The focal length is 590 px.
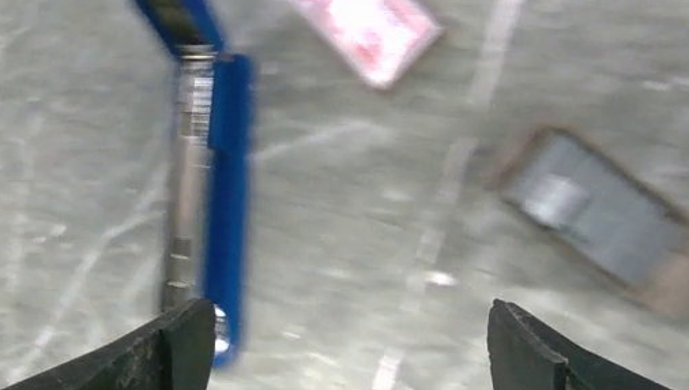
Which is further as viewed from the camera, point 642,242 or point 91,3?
point 91,3

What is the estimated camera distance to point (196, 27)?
10.10 inches

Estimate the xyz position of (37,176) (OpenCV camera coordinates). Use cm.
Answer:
(-16.5, -0.9, 32.7)

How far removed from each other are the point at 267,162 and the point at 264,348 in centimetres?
9.0

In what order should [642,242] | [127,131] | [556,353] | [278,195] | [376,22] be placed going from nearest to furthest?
[556,353] → [642,242] → [376,22] → [278,195] → [127,131]

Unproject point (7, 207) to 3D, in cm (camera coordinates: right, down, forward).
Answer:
(-18.5, 0.8, 33.2)

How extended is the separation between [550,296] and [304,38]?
164 mm

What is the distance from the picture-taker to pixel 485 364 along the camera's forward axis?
0.837 feet

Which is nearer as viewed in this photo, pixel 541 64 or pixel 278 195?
pixel 541 64

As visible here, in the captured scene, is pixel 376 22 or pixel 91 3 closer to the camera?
pixel 376 22

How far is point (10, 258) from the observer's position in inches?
13.00

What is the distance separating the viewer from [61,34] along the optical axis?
0.327 m

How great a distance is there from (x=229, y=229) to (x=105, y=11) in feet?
0.448

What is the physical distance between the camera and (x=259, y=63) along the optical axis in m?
0.294

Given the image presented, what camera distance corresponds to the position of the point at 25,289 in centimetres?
32.7

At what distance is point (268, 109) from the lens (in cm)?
29.1

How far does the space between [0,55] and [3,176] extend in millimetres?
66

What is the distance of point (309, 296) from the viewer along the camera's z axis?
280 mm

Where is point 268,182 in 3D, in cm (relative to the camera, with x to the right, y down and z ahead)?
(-3.6, -0.6, 28.9)

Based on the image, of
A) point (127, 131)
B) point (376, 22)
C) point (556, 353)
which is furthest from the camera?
point (127, 131)

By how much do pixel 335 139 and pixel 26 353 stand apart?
209mm

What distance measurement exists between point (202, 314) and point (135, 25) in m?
0.215

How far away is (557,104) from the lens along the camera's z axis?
0.831ft
